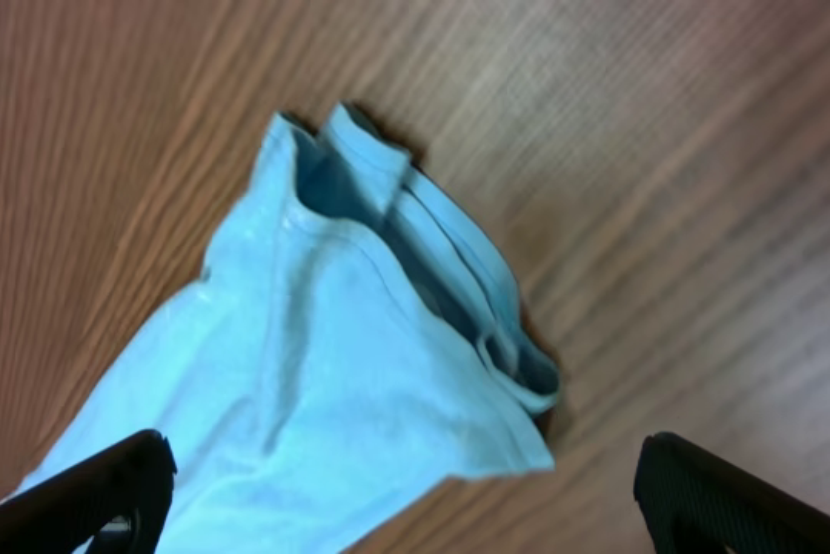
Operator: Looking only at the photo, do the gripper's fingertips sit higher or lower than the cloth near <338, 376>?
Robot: The gripper's fingertips are lower in the photo.
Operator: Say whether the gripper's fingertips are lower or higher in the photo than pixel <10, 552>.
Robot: In the photo, the gripper's fingertips appear higher than pixel <10, 552>.
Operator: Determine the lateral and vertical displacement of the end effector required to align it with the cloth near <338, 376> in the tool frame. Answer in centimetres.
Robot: Shift 2.9 centimetres left and 5.8 centimetres down.
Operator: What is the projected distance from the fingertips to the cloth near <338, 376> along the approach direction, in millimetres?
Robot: 106 millimetres from the fingertips.
